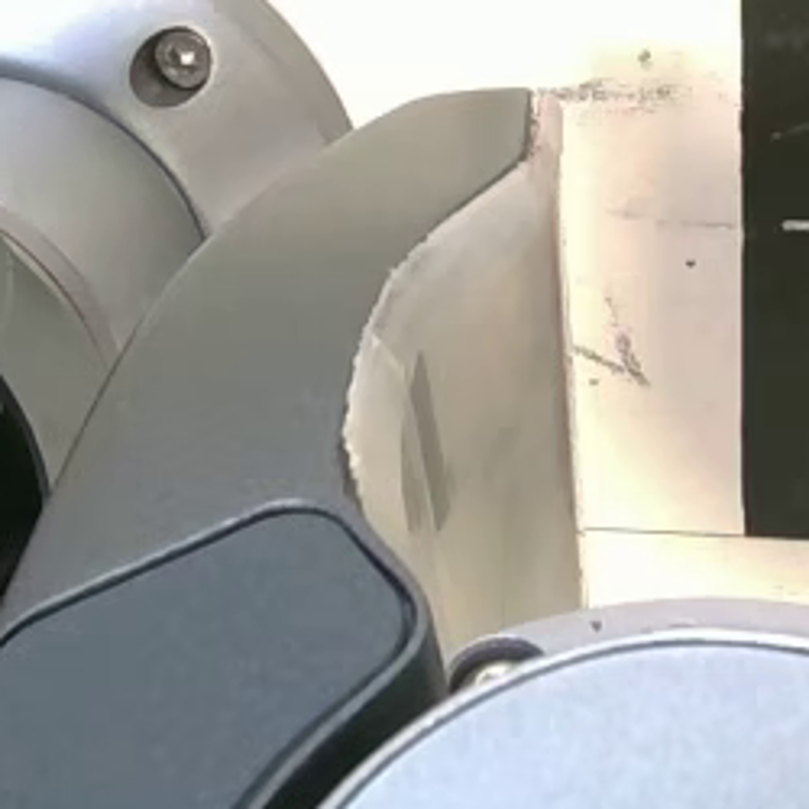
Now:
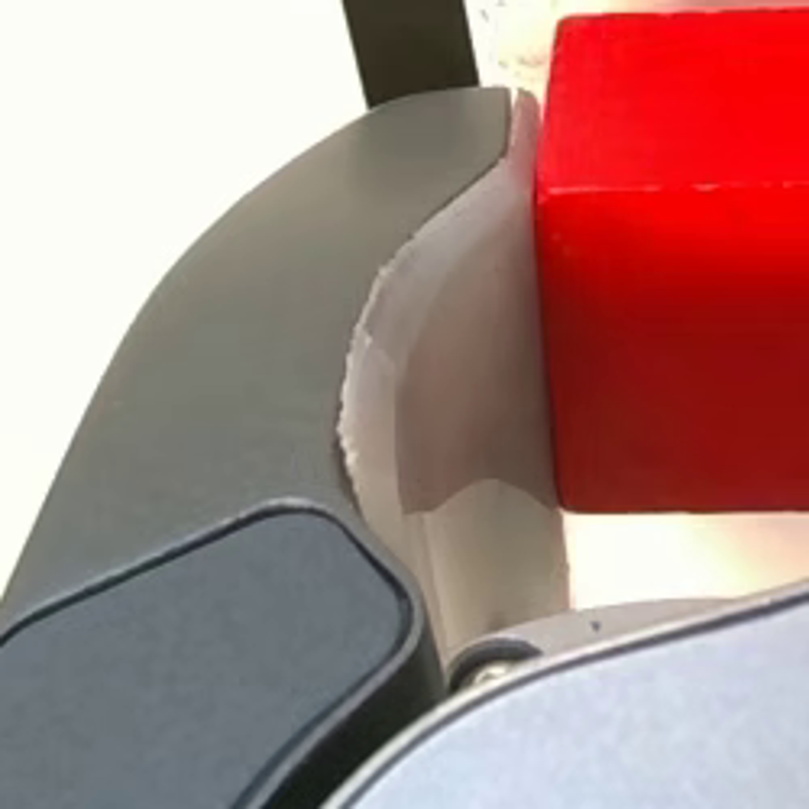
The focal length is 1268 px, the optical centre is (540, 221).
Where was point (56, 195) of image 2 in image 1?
out of view
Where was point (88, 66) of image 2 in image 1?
out of view
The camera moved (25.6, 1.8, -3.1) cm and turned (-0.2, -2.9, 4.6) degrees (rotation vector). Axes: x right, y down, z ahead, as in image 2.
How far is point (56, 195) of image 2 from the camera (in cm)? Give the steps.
In image 1: out of view, so can't triangulate
Depth by eye ≈ 20.3 cm
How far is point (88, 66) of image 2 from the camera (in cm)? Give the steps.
In image 1: out of view, so can't triangulate
Depth by eye ≈ 19.0 cm
